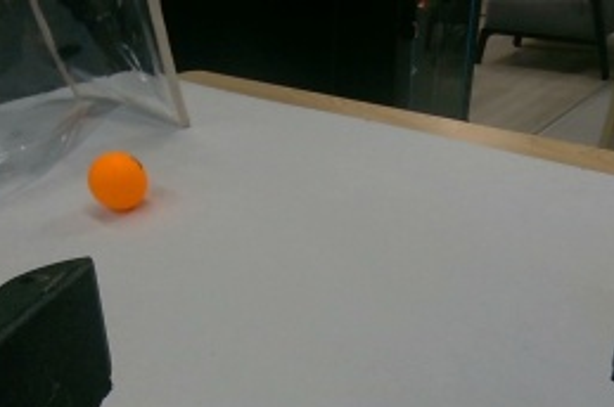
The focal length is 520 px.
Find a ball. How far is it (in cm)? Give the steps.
Position in the image: (117, 181)
Opposite edges: (88, 183), (148, 183)
Size in pixels = 148 - 88 = 60 px
Real size ≈ 3.9 cm
Depth = focal length · real size / size in pixels = 520 · 3.9 / 60 = 33.8 cm
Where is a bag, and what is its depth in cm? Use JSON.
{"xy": [1, 107], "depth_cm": 53.4}
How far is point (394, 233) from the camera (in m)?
0.327
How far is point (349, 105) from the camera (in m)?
0.602
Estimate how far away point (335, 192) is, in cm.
37.9
